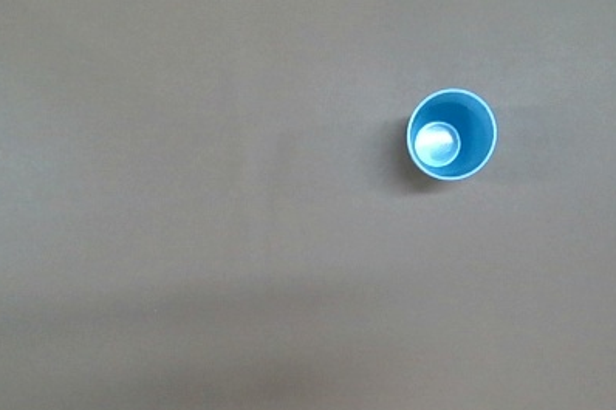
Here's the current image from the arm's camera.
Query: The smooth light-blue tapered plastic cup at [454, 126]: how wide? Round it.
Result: It measures about 9 cm.
